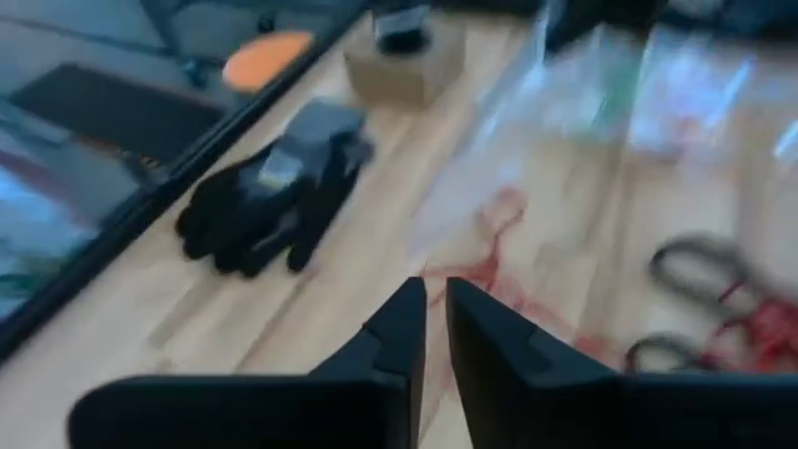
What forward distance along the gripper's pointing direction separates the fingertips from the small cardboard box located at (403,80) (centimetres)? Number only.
38.1

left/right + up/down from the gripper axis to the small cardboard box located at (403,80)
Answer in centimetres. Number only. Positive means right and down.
(-1.0, -5.7)

